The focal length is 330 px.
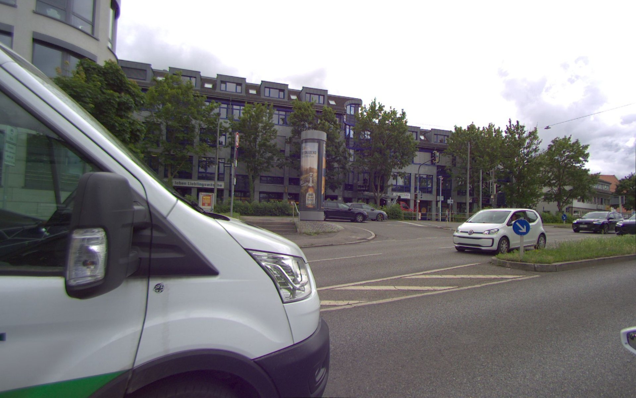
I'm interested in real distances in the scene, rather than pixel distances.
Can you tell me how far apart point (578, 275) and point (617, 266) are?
201 cm

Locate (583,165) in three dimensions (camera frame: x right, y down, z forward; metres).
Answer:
(40.07, -5.15, 49.66)

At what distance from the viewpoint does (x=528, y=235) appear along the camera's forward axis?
441 inches

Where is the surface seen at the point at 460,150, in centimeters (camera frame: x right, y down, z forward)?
(1977, -694, 4616)

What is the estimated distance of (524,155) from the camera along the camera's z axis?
45176 millimetres

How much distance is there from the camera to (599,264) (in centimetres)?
830

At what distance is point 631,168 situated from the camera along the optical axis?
5523 cm

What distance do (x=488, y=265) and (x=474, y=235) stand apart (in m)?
3.47

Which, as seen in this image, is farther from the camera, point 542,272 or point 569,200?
point 569,200

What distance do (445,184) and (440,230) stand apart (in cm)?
3583

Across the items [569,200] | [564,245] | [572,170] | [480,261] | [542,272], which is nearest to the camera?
[542,272]

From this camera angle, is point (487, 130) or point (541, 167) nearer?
point (487, 130)

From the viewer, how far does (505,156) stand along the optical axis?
46211 millimetres

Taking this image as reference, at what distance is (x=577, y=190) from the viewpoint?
50371 millimetres

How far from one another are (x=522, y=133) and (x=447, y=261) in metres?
48.3

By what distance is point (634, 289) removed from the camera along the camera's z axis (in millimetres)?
5824

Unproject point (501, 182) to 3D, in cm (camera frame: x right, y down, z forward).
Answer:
(2743, -274, 4935)

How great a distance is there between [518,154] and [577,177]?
11.1m

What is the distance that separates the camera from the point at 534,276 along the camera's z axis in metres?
6.72

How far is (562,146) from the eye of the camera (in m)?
48.6

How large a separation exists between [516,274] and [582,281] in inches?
44.1

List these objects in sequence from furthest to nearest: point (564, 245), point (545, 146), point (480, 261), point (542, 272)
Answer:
point (545, 146)
point (564, 245)
point (480, 261)
point (542, 272)

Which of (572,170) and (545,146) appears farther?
(545,146)
